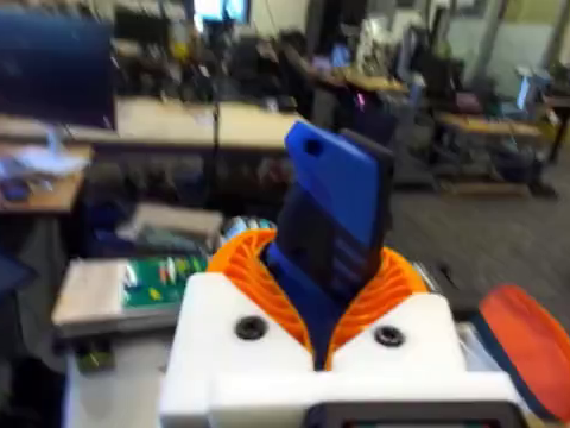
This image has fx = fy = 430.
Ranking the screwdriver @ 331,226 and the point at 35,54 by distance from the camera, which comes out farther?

the point at 35,54

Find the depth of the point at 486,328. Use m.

about 0.696 m

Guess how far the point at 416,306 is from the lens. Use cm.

about 12.5 cm

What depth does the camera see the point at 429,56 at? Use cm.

about 389.4 cm

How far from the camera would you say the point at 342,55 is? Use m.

about 4.787 m

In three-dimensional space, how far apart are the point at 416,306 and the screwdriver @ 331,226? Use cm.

about 4.0 cm

